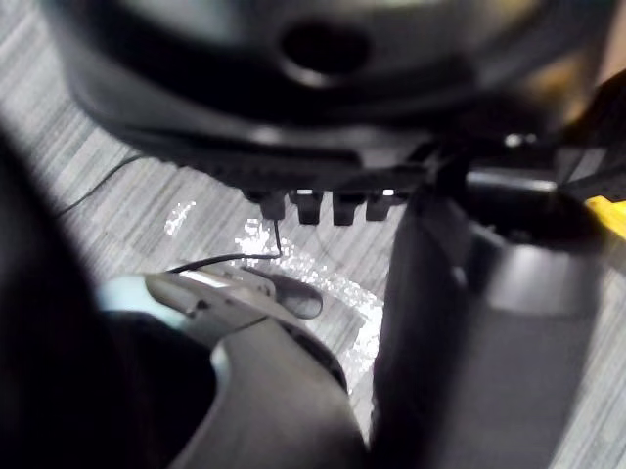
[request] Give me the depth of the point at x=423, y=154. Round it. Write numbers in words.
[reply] Two inches
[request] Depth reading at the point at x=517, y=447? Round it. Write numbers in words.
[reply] Two inches
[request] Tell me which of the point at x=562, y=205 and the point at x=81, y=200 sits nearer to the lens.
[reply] The point at x=562, y=205
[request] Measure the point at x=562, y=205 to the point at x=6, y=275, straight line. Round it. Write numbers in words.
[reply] Nine inches
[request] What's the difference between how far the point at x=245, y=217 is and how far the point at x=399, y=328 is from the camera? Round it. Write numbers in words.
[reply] Twenty-two inches
